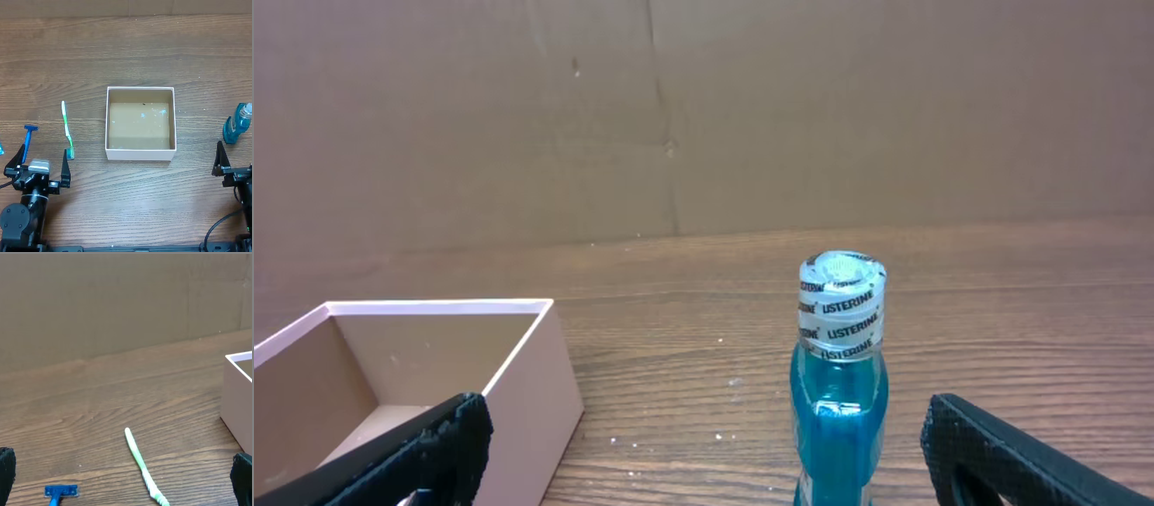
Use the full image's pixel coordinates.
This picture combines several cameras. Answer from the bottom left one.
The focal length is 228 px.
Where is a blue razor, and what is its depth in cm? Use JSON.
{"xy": [62, 493], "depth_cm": 26.3}
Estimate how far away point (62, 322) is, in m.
0.555
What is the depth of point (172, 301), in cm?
56.0
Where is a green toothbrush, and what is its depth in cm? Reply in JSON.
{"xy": [143, 467], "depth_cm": 28.2}
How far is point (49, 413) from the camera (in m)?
0.421
